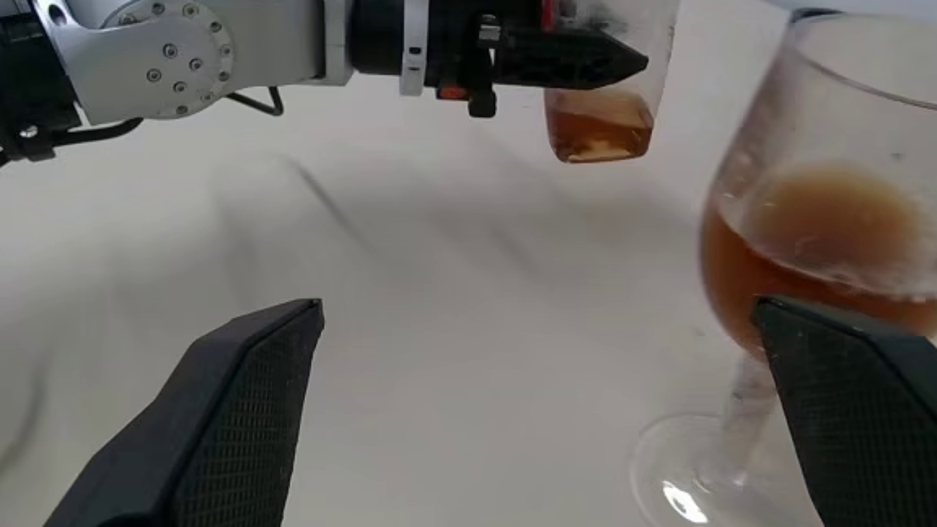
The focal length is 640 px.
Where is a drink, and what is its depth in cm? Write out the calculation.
Position in the image: (592, 126)
Opposite edges: (548, 126), (652, 126)
Size in the image = 652 - 548 = 104 px
Actual size: about 5.5 cm
Depth = focal length * actual size / size in the image = 640 * 5.5 / 104 = 33.8 cm
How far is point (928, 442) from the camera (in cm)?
6.6
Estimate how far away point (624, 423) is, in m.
0.28
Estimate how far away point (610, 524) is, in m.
0.24
